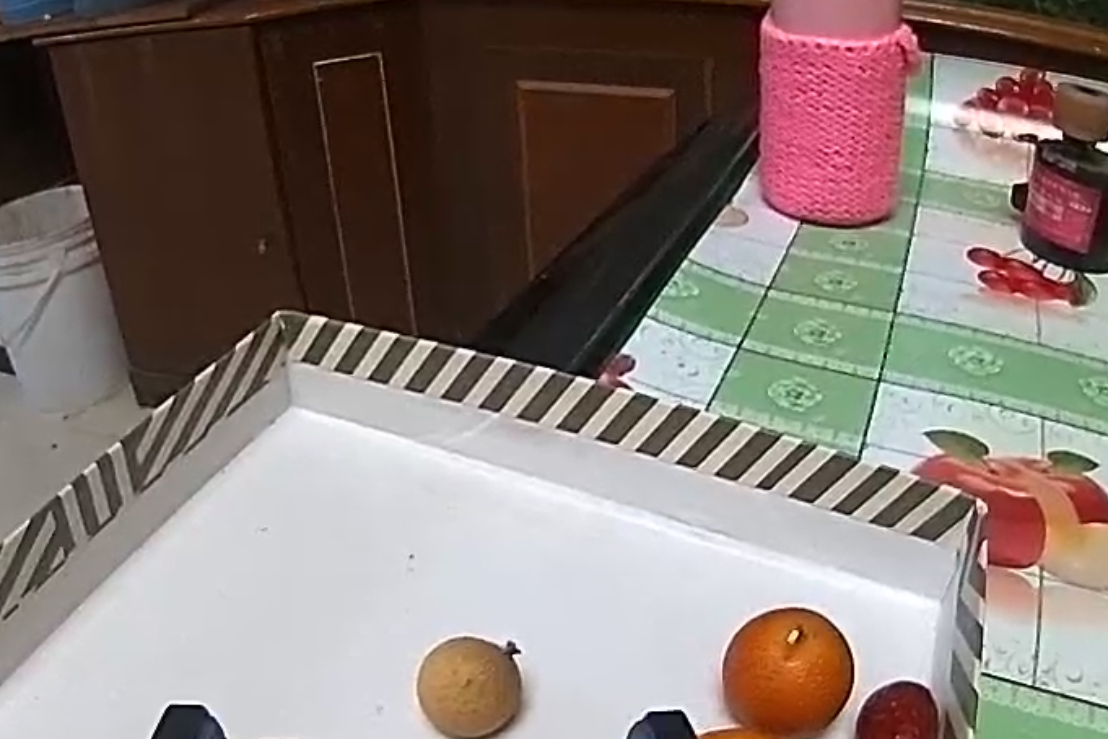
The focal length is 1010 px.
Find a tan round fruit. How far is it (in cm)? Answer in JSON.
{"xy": [464, 686], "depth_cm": 22.3}
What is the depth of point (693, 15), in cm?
117.7
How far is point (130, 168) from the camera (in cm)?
152.4
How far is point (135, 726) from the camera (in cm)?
23.8
